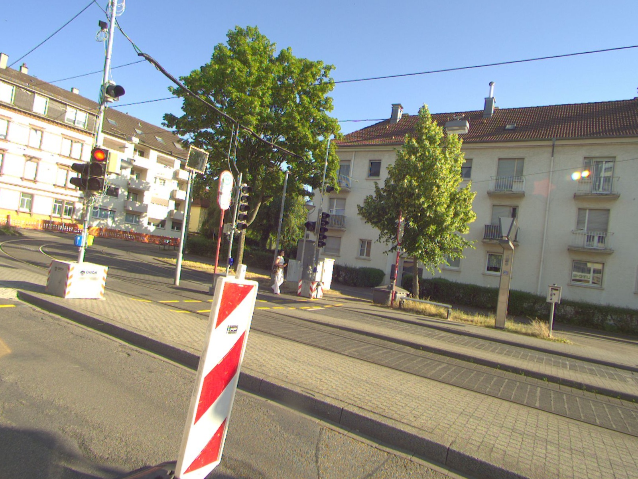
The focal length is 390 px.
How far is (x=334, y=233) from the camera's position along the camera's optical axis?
3049cm

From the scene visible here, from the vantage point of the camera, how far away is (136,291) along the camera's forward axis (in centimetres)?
1069

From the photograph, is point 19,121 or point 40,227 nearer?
point 40,227

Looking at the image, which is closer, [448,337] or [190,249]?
[448,337]

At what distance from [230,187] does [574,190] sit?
20.3 m

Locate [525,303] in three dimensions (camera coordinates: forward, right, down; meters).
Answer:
(19.46, 10.39, 3.08)

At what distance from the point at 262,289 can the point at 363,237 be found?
47.4 ft

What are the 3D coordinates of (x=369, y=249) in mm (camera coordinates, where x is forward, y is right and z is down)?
(29079, 3753, 725)

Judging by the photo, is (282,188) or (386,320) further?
(282,188)

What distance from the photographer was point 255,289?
51.6ft

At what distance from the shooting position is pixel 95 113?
767cm

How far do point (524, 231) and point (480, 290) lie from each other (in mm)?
5733

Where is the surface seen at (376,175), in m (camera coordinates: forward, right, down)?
(29.45, 4.29, -4.57)

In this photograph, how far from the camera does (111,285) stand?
11.1m

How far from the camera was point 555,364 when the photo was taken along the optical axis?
29.0 feet

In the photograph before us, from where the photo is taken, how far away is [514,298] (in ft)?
64.6

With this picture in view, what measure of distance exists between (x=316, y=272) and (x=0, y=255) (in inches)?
456

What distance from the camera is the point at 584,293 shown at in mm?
21771

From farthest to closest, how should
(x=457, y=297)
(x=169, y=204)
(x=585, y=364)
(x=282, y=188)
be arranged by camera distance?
(x=169, y=204) > (x=457, y=297) > (x=282, y=188) > (x=585, y=364)

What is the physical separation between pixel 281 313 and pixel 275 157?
1149 centimetres

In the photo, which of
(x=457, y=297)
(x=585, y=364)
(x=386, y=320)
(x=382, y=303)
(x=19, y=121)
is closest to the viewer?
(x=585, y=364)

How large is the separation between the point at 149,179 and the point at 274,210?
23322 mm

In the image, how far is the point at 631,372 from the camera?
9058 mm
